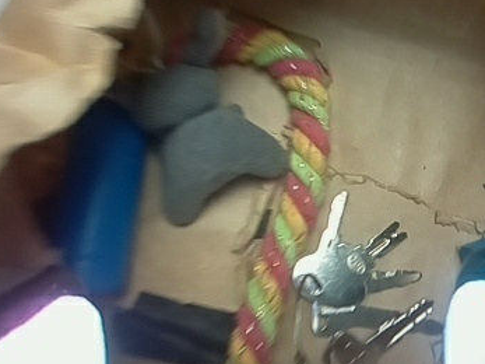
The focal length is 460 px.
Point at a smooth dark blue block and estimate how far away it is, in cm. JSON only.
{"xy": [94, 231], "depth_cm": 18.4}
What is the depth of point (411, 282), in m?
0.208
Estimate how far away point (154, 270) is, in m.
0.207
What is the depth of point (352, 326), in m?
0.204
